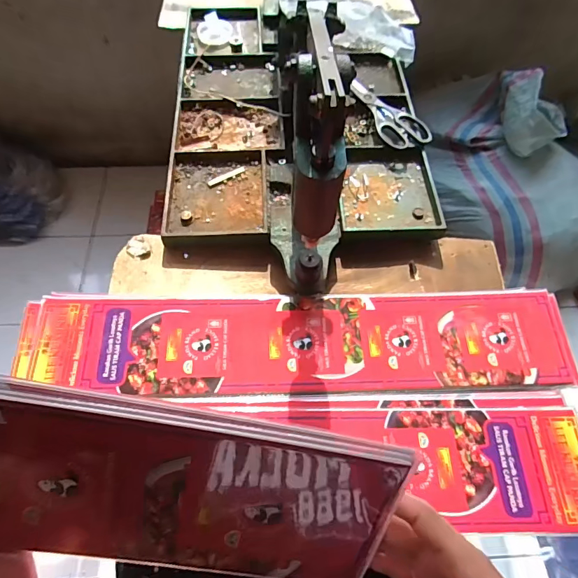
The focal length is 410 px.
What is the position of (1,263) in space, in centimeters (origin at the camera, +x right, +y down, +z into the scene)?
(-99.4, -8.8, 141.7)

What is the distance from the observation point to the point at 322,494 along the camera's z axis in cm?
23.4

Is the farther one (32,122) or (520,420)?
(32,122)

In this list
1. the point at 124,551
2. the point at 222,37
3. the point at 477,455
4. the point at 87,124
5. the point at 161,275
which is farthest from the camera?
the point at 87,124

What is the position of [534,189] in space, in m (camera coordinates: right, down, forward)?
(0.661, -0.267, 1.125)

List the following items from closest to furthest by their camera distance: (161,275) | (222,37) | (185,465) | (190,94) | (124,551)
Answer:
(185,465)
(124,551)
(161,275)
(190,94)
(222,37)

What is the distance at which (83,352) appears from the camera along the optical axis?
439 millimetres

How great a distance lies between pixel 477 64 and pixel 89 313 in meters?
1.42

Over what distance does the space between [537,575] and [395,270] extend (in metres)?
0.93

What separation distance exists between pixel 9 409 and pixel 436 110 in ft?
4.40

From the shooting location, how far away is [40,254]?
1480 millimetres

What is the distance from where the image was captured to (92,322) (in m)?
0.45

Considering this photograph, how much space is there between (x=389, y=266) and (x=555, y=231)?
84.7 cm

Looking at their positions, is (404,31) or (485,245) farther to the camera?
(404,31)

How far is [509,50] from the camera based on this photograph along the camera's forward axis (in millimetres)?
1312

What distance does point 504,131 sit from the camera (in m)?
1.16

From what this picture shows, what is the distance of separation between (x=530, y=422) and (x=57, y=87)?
1.74 m

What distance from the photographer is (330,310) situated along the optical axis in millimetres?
478

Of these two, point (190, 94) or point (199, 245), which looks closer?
point (199, 245)

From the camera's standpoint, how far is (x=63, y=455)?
211mm

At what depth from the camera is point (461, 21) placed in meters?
1.24

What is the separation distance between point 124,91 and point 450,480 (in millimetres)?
1531

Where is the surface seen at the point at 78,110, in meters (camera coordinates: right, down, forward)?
(-0.802, -0.680, 1.559)
